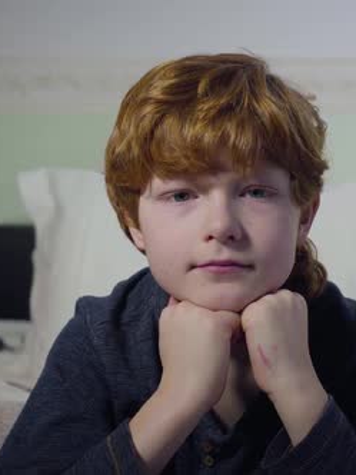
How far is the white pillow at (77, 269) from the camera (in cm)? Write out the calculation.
Edges: (25, 171), (33, 383)
Actual span ~ 39.5 cm
Span in the image = sqrt((33 - 25)**2 + (383 - 171)**2) = 212 px
Focal length ~ 750 px
Depth = focal length * actual span / span in the image = 750 * 39.5 / 212 = 139.7 cm
